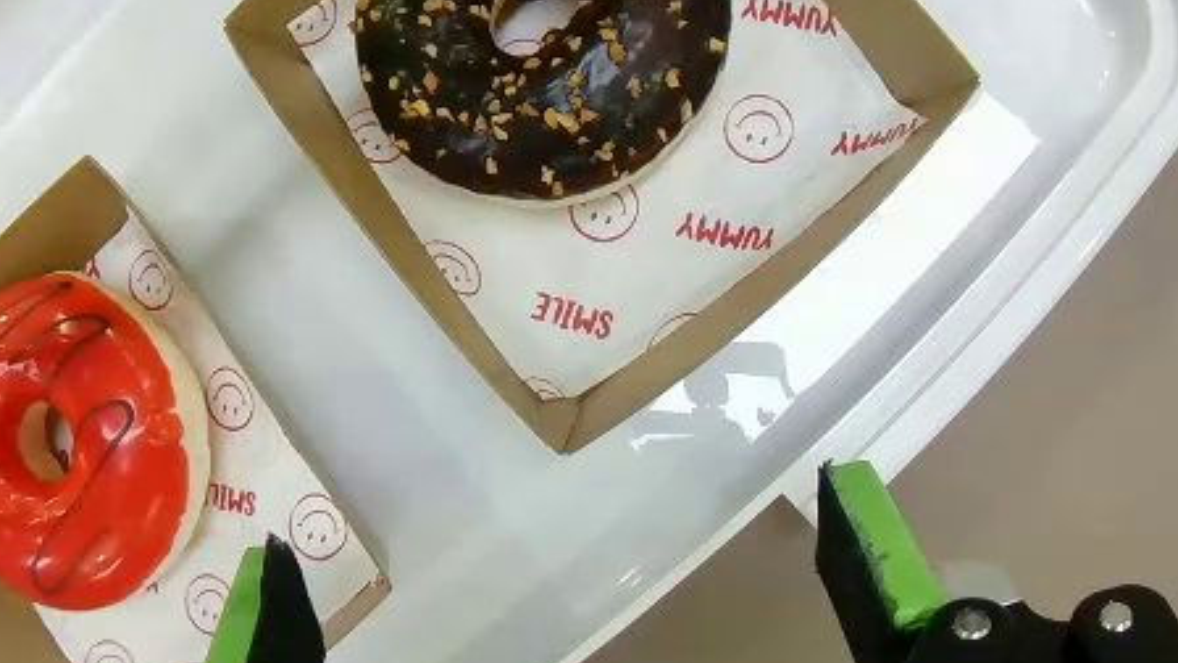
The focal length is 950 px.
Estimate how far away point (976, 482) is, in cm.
21.7
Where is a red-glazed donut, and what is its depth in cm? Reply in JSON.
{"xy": [90, 532], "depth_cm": 23.3}
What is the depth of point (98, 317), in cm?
24.0
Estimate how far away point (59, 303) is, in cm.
24.2
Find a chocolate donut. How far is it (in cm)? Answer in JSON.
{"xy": [558, 119], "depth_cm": 21.2}
